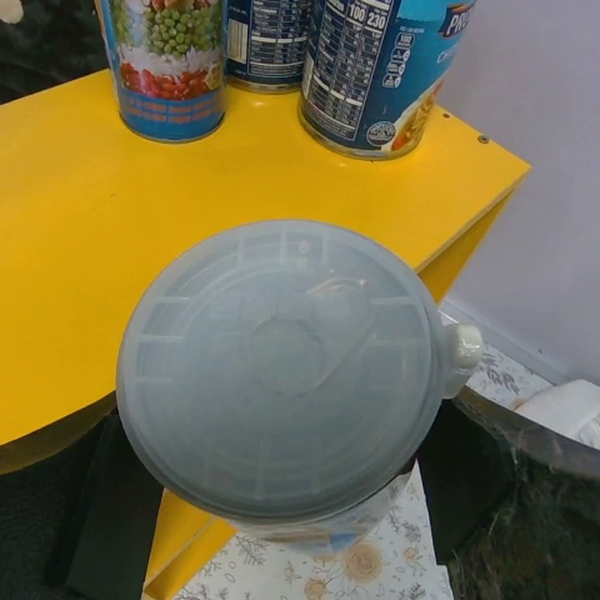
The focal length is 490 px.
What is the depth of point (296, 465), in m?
0.088
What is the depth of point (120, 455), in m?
0.098
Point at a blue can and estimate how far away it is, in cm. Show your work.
Location: (163, 43)
Edges: (111, 71), (223, 71)
Apparent size = 223 - 111 = 112 px
Actual size ~ 5.9 cm
Depth = focal length * actual size / apparent size = 490 * 5.9 / 112 = 25.8 cm
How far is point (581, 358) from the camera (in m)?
0.638
